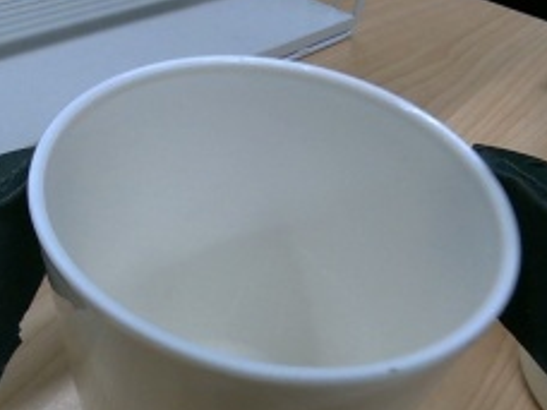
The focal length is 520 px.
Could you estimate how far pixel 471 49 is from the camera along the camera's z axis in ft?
1.305

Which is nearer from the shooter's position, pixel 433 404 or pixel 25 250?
pixel 25 250

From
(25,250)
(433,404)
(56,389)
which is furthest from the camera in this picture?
(433,404)

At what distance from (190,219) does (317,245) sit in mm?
29

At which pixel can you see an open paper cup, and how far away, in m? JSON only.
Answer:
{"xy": [269, 262], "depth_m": 0.125}

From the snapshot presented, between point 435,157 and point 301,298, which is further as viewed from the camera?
point 301,298

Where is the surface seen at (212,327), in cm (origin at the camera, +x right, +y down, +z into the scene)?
(-1.6, 3.1, 13.1)

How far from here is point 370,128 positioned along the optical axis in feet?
0.338

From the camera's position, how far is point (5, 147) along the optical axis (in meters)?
0.219

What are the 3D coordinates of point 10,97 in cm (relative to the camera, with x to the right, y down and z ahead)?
(-13.2, -5.4, 24.9)

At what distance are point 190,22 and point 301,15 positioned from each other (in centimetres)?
8.3

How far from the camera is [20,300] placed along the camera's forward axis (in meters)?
0.082

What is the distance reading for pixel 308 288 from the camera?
0.123 meters

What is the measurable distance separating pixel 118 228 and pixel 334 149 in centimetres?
4.6

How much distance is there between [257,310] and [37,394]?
0.077 m

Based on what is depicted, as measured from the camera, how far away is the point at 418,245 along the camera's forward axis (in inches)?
3.87

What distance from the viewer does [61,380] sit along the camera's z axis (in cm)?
15.6

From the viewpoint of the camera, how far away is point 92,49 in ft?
0.971
